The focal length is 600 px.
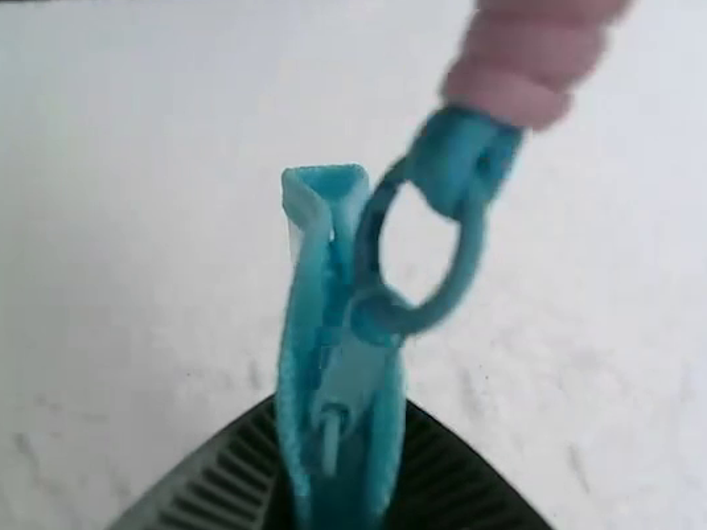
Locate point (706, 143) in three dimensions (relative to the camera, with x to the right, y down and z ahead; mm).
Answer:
(216, -75, 371)

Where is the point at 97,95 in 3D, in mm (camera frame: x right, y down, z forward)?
(-142, -93, 331)

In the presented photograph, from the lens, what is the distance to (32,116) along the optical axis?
323mm

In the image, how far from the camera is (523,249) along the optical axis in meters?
0.338

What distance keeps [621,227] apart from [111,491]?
302mm

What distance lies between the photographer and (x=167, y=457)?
28.5 cm

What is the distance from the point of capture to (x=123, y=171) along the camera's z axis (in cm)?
32.1

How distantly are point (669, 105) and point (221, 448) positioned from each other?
1.223ft

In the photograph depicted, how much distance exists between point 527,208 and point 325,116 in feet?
0.418

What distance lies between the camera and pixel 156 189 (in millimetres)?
321

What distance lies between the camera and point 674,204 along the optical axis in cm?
35.7

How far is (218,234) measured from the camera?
318 millimetres

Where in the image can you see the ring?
(469, 251)

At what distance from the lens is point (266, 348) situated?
30.5 cm

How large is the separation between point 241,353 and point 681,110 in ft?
0.999

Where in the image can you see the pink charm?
(543, 24)
